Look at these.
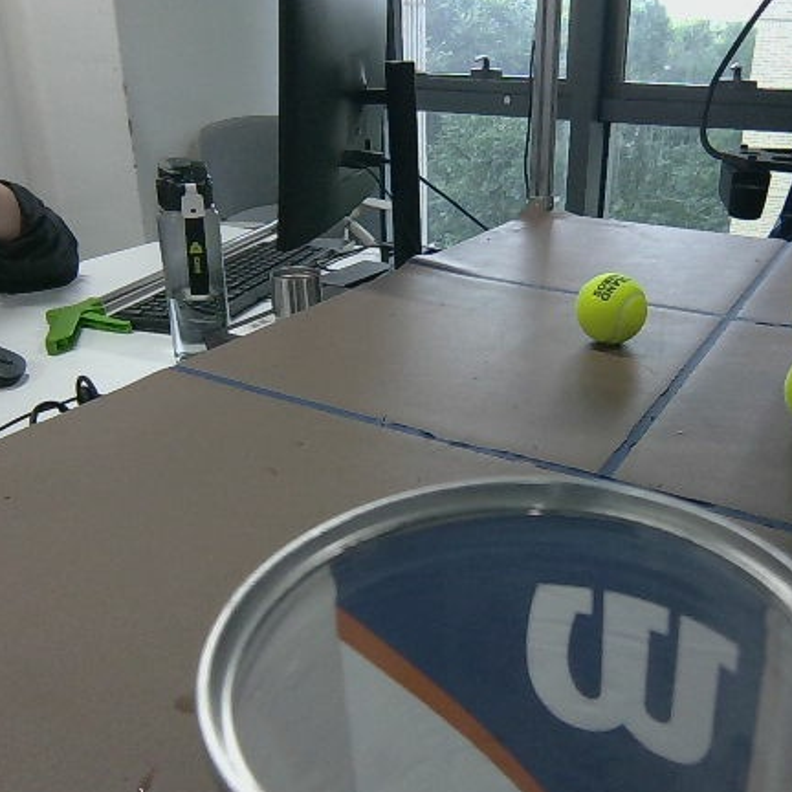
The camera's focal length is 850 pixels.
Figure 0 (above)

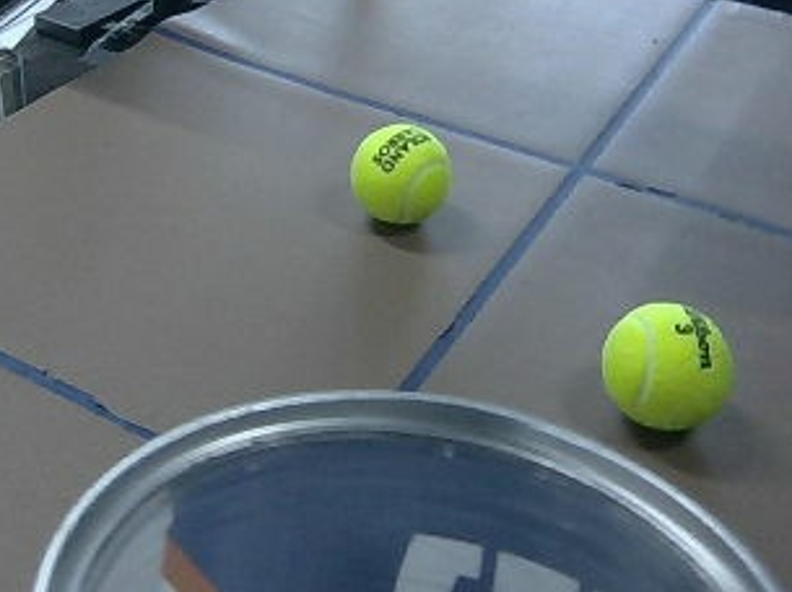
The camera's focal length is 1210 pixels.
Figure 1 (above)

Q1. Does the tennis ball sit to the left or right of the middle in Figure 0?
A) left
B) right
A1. B) right

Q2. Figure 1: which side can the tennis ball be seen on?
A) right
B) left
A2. A) right

